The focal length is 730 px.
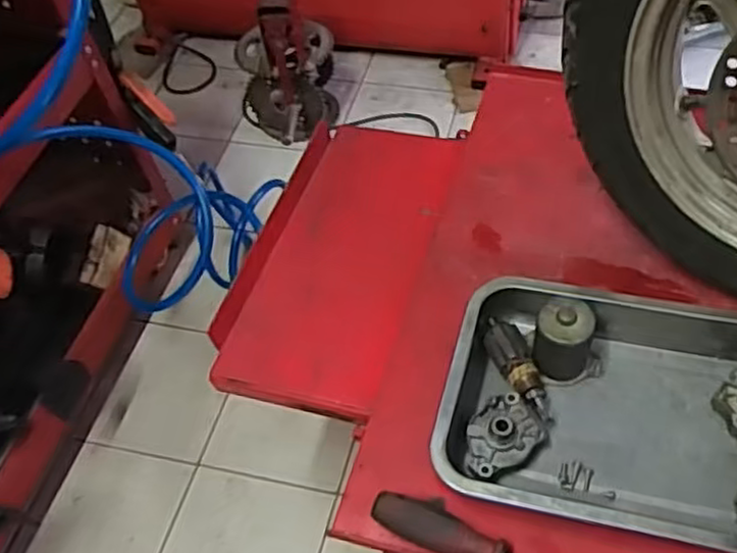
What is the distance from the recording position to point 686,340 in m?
0.66

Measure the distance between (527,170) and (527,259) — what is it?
0.12 meters

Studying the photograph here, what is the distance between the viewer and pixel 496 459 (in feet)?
1.93

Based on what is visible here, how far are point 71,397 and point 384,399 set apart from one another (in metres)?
0.50

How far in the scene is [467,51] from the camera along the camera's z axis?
1380mm

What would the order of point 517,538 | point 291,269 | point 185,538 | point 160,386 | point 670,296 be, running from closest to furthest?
point 517,538, point 670,296, point 291,269, point 185,538, point 160,386

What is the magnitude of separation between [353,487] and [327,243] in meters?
0.27

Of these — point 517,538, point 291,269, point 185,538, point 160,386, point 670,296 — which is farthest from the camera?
point 160,386

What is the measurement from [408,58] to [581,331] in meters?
1.01

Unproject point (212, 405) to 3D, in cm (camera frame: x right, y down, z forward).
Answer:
(-22.3, 18.5, 106.8)

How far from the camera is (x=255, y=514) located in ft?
3.12

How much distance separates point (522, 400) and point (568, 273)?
0.523 ft

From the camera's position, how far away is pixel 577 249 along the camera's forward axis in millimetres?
737

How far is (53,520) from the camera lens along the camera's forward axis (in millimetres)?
984

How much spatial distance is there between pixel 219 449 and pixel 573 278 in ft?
1.88

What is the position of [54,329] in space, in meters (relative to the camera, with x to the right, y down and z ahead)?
(-0.439, 0.074, 1.063)

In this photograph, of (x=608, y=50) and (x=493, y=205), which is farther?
(x=493, y=205)

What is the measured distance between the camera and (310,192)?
83.9 cm

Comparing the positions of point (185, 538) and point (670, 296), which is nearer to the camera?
point (670, 296)

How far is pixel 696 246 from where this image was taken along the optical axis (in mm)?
646

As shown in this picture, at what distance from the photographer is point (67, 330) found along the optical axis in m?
1.06

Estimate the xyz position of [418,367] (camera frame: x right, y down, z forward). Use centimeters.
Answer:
(4.7, 8.6, 68.4)

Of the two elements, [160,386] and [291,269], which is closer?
[291,269]
